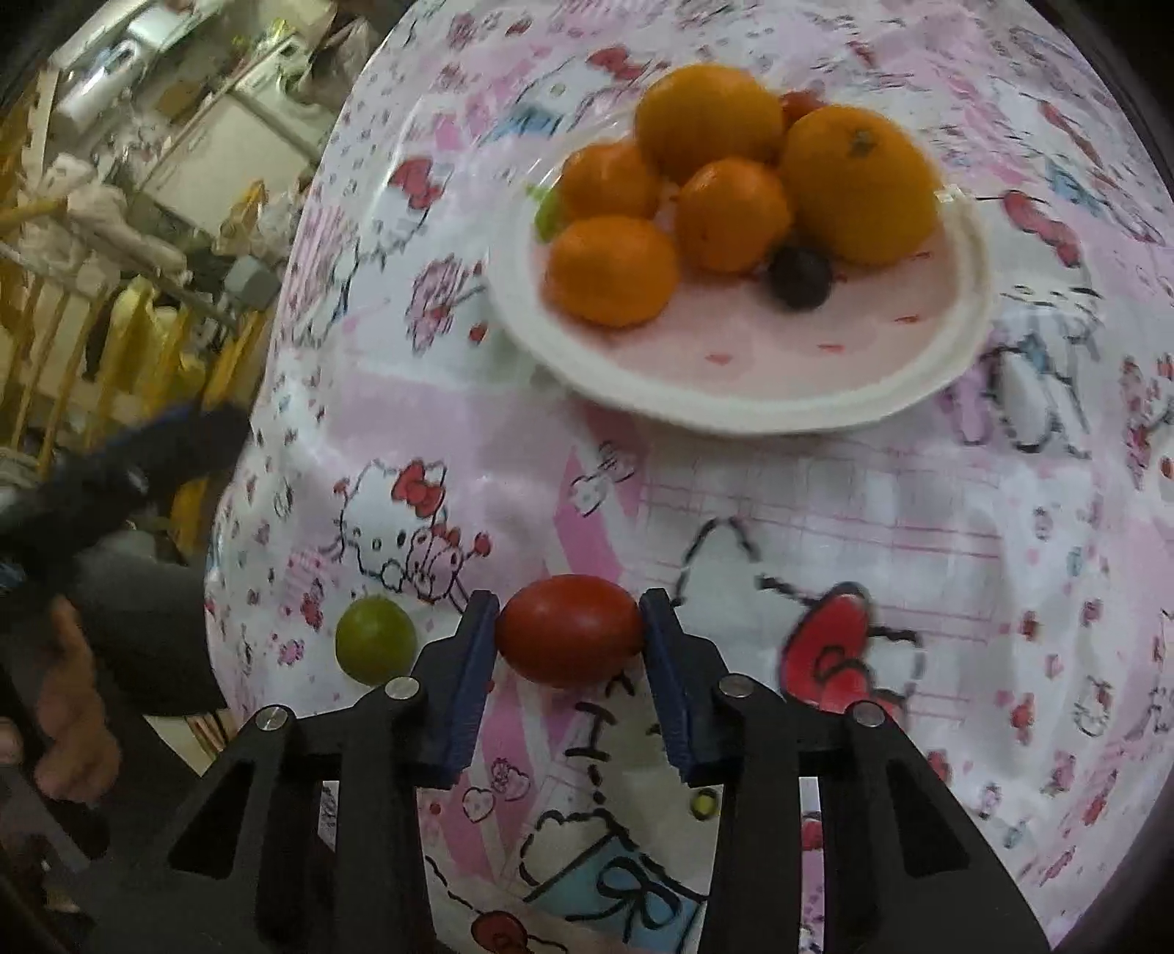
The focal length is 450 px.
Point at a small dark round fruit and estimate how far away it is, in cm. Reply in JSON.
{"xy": [797, 273], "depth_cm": 12.6}
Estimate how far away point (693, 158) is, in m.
0.134
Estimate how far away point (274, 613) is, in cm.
17.4
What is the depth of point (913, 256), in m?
0.113
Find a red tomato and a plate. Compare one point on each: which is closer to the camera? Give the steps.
Red tomato: pixel (569, 630), depth ≈ 10.9 cm
Plate: pixel (723, 362), depth ≈ 13.8 cm
Comparison: 10.9 < 13.8
Answer: red tomato
